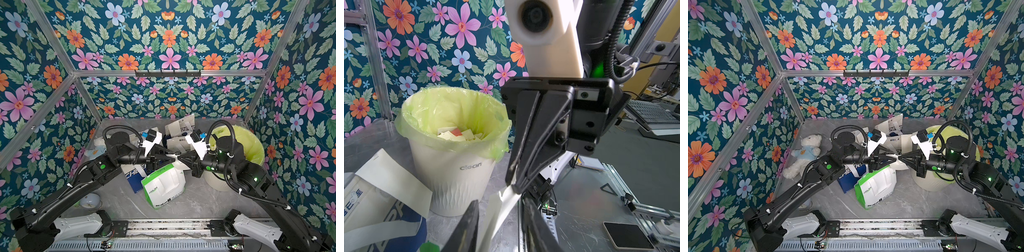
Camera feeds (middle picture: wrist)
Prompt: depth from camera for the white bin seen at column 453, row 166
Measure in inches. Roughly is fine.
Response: ~12in

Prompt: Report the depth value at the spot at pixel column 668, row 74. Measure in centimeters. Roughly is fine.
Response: ~45cm

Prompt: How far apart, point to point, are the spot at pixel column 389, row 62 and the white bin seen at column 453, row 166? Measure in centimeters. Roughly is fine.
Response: ~63cm

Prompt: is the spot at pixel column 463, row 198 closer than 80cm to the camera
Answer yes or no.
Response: yes

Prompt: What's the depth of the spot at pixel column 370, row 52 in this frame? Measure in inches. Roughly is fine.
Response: ~22in

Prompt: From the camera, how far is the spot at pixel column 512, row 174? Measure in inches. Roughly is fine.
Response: ~4in

